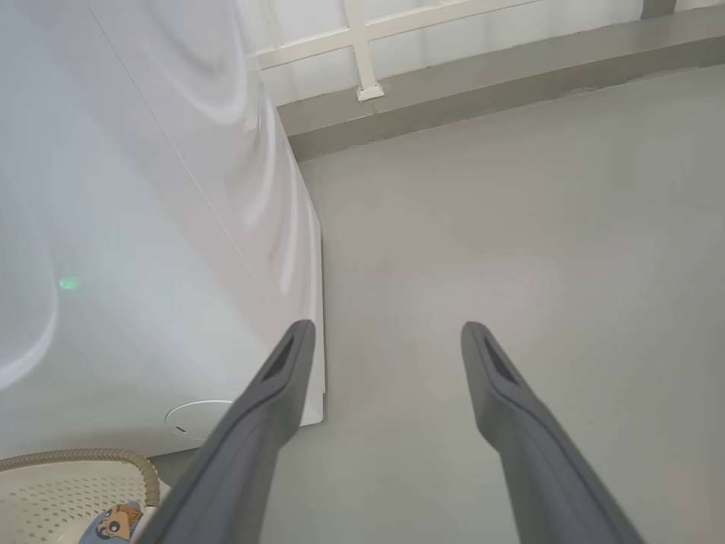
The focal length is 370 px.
Prompt: From the camera, how far is the floor at (573,227)?
A. 653 millimetres B. 318 millimetres
Response: A.

Prompt: Estimate the distance from the camera to point (495,472).
A. 209 millimetres B. 1434 millimetres C. 755 millimetres D. 397 millimetres
Response: D.

Prompt: How far does point (609,437) lie from the point of view of this shot?
A. 219 millimetres B. 122 millimetres C. 709 millimetres D. 394 millimetres
Response: D.

Prompt: Tell me how far it is between the floor at (573,227) and point (415,202).
A. 1102 millimetres B. 591 millimetres C. 317 millimetres D. 170 millimetres
Response: C.

Prompt: Depth estimate for point (671,454), please.
A. 365 millimetres B. 1103 millimetres C. 634 millimetres
Response: A.

Prompt: For this image, determine the depth of point (451,390).
A. 483 millimetres B. 264 millimetres
Response: A.

Prompt: How distant is point (722,123) from point (495,472)?
A. 465 millimetres B. 657 millimetres C. 928 millimetres
Response: C.

